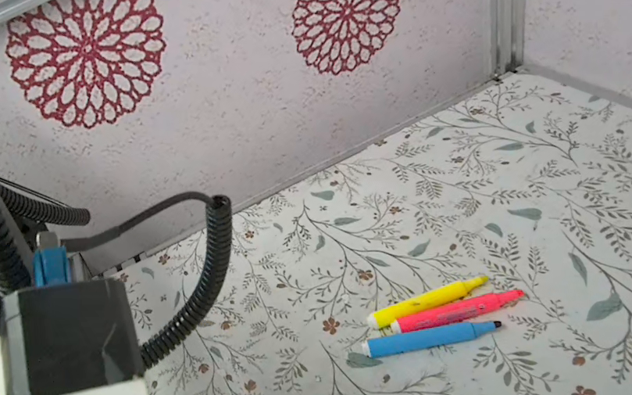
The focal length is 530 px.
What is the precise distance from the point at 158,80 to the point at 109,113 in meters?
0.080

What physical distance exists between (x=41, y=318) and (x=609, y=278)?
1.915 feet

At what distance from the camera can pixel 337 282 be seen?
0.634 meters

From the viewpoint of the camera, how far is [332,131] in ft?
2.867

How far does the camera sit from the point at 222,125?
769 millimetres

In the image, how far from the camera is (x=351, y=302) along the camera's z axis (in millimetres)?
612

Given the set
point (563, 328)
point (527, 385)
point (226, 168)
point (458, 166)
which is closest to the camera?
point (527, 385)

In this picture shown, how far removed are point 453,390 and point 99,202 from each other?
1.610 feet

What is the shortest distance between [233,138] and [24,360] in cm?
70.0

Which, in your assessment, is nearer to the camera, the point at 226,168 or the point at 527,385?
the point at 527,385

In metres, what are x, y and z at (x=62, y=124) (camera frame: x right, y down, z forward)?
(-0.338, -0.092, 0.641)

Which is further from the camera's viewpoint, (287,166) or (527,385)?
(287,166)

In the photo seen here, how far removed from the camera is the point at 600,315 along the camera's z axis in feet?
1.864

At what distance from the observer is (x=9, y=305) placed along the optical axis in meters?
0.107

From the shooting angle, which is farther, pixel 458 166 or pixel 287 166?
pixel 287 166

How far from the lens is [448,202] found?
707mm

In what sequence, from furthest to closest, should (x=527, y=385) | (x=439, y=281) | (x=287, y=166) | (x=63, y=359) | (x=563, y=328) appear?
(x=287, y=166) > (x=439, y=281) > (x=563, y=328) > (x=527, y=385) > (x=63, y=359)

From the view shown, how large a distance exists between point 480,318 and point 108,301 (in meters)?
0.502

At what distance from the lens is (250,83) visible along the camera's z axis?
2.495ft

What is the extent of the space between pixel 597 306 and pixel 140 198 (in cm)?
53.5

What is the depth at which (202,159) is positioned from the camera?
2.555 feet

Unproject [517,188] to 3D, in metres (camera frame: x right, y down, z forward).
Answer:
(0.214, -0.011, 0.708)

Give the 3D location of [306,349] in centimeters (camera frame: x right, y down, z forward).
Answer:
(-1.7, 14.6, 57.2)
